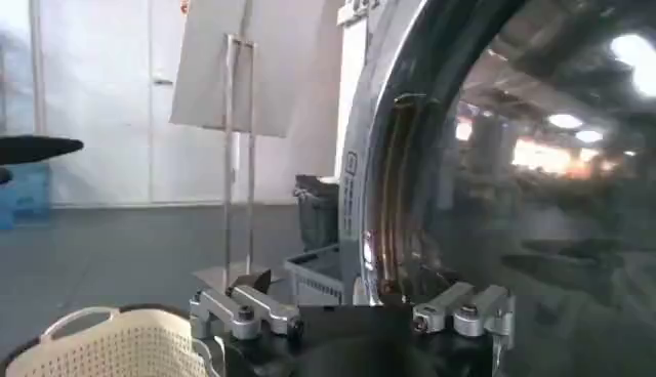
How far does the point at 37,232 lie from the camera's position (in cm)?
213.1

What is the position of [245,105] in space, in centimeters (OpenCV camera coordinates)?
(-38.0, -39.5, 148.6)

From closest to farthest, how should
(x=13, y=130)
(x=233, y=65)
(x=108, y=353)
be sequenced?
(x=108, y=353)
(x=233, y=65)
(x=13, y=130)

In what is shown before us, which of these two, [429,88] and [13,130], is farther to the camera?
[13,130]

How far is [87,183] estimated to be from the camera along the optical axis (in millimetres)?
2944

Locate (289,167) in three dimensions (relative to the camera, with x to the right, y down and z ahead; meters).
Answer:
(-0.431, -0.281, 3.450)

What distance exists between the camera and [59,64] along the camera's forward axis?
280.9 cm

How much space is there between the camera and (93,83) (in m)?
2.905

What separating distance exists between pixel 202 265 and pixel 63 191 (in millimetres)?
2025

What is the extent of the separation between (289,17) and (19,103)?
8.645 ft

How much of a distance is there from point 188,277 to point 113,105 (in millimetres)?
2195

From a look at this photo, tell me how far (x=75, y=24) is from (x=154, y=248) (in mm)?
2225

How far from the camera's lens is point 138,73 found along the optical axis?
118.67 inches

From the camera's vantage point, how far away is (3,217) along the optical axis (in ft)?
7.342

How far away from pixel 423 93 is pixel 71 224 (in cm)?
284.1

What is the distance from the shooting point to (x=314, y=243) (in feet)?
5.042

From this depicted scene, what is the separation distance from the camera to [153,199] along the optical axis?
3154mm

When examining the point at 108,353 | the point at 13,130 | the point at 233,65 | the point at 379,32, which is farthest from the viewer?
the point at 13,130

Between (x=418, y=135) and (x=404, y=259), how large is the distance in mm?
117

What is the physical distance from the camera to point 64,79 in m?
2.829

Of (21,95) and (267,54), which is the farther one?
(21,95)

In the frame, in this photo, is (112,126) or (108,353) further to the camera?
(112,126)

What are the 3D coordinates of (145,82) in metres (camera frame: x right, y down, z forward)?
(-1.688, -1.016, 3.038)
